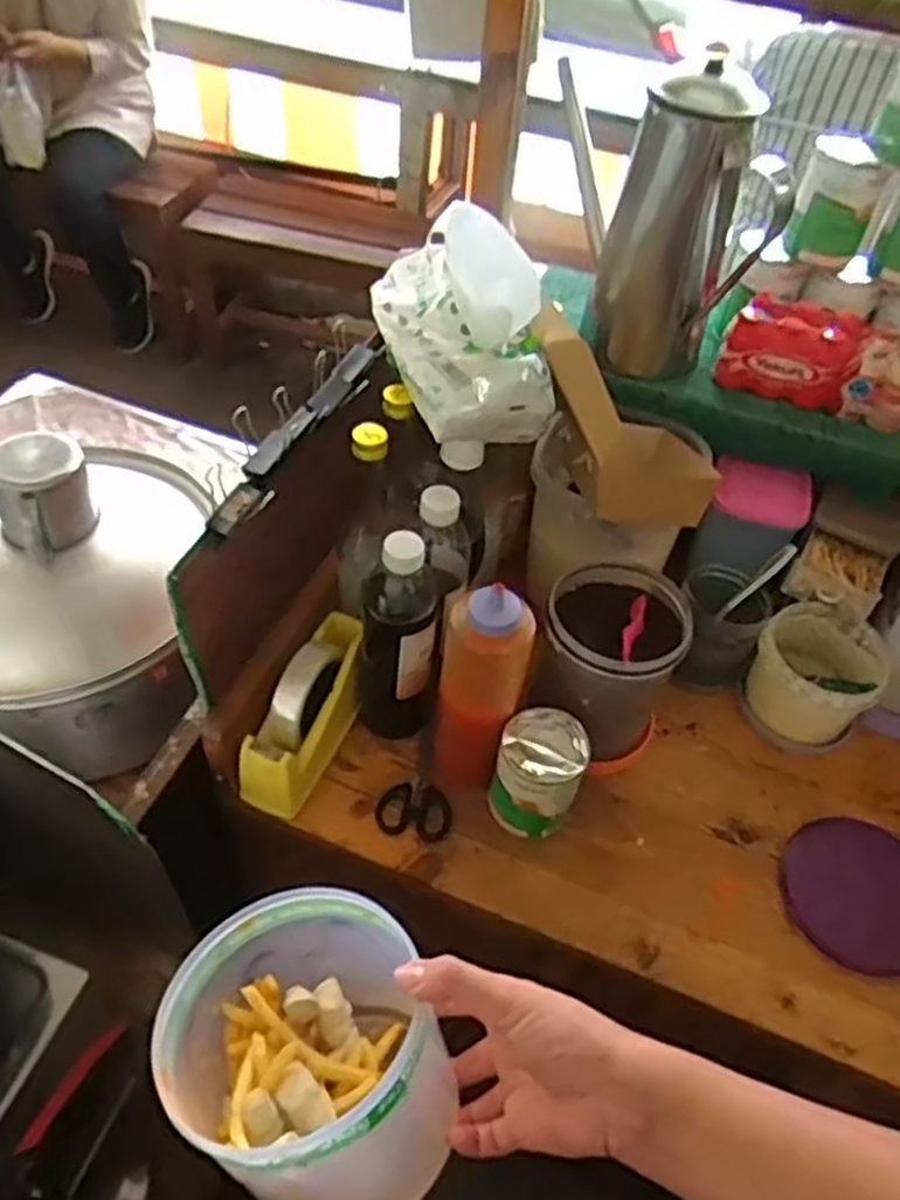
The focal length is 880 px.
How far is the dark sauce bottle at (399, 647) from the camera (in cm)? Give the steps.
Endpoints: (405, 529), (393, 739)
Real span ≈ 18.3 cm
Apparent span = √((405 - 393)² + (739 - 529)²) = 210 px
Depth = focal length × real span / apparent span = 880 × 18.3 / 210 = 76.7 cm
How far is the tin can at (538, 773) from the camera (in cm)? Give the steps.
Endpoints: (538, 707), (538, 838)
Real span ≈ 11.4 cm
Apparent span = 838 - 707 = 131 px
Depth = focal length × real span / apparent span = 880 × 11.4 / 131 = 76.6 cm
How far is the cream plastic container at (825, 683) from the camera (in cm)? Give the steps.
Endpoints: (745, 677), (890, 677)
Real span ≈ 14.1 cm
Apparent span = 890 - 745 = 145 px
Depth = focal length × real span / apparent span = 880 × 14.1 / 145 = 85.6 cm
